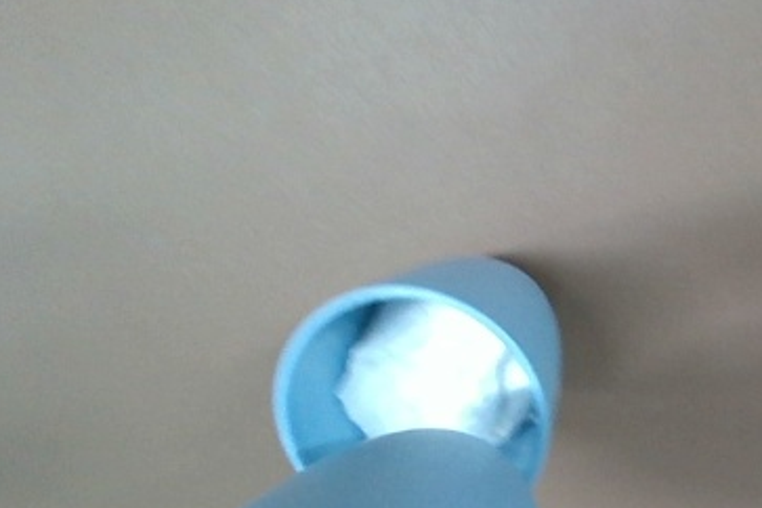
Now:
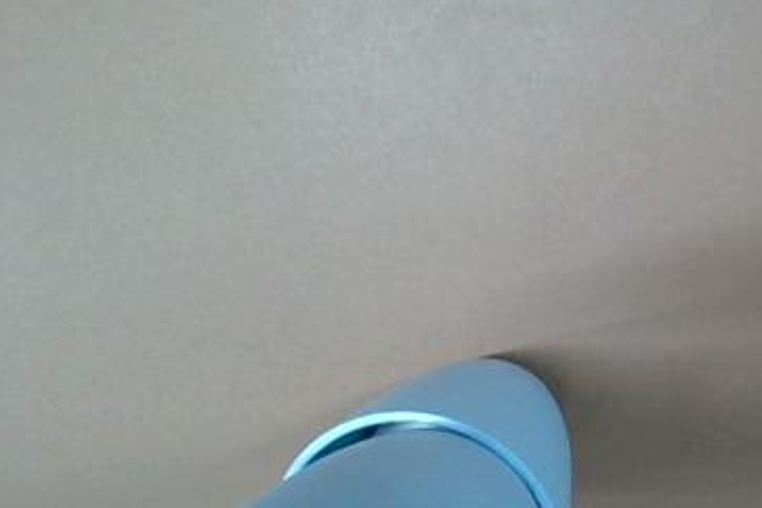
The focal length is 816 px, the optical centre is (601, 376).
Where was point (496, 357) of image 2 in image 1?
[491, 257]
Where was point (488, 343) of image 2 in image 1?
[484, 242]
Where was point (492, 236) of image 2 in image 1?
[485, 137]
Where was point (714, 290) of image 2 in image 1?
[701, 191]
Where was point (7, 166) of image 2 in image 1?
[4, 68]
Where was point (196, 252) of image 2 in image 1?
[194, 155]
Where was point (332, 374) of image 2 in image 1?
[330, 276]
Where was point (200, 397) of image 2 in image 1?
[201, 300]
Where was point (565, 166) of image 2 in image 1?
[556, 67]
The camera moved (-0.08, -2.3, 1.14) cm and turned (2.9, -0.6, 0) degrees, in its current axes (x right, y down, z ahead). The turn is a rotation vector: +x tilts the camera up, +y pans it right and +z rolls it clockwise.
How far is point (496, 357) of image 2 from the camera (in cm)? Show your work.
Same point in image 1: (491, 257)
Lens distortion: small
Without the rotation = (491, 257) rotated by (-2.9, 0.6, 0) degrees = (500, 299)
Parallax in y = 299 - 357 = -58 px
Pixels from centre = 299 - 376 = -77 px
Depth = (focal length * move down - pixels from centre * move ahead) / parallax = (816 * (-2.3) - (-77) * 1.14) / (-58) = (-1876.8 - (-87.78)) / (-58) = -1789.02 / (-58) = 30.8 cm
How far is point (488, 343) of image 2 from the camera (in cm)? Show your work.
Same point in image 1: (484, 242)
Lens distortion: small
Without the rotation = (484, 242) rotated by (-2.9, 0.6, 0) degrees = (493, 284)
Parallax in y = 284 - 343 = -59 px
Pixels from centre = 284 - 376 = -92 px
Depth = (focal length * move down - pixels from centre * move ahead) / parallax = (816 * (-2.3) - (-92) * 1.14) / (-59) = (-1876.8 - (-104.88)) / (-59) = -1771.92 / (-59) = 30.0 cm
